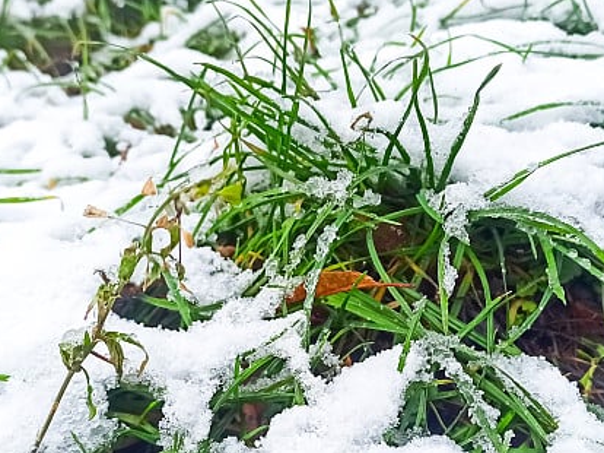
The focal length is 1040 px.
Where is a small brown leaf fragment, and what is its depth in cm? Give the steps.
Position in the image: (340, 285)
Edges: (288, 295), (412, 285)
Size in pixels = √((412 − 288)² + (295 − 285)²) = 124 px
Actual size ≈ 5.0 cm
Depth = focal length × actual size ÷ size in pixels = 1040 × 5.0 ÷ 124 = 41.9 cm
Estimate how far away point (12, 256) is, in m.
0.475
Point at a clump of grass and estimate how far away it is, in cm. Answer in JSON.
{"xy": [422, 263], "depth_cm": 43.4}
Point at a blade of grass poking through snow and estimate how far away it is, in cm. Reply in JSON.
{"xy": [558, 158], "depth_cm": 42.5}
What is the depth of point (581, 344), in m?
0.428
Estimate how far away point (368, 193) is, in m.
0.435
